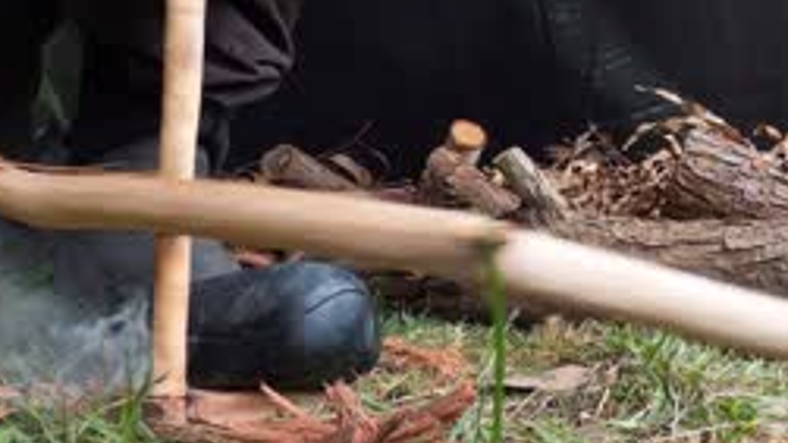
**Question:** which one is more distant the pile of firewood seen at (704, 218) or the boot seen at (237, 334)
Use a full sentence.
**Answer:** When the pile of firewood seen at (704, 218) and the boot seen at (237, 334) are compared by camera distance, the farther is the pile of firewood.

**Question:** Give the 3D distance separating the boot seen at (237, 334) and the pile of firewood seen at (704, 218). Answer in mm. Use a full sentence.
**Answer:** The boot seen at (237, 334) and the pile of firewood seen at (704, 218) are 739 mm apart.

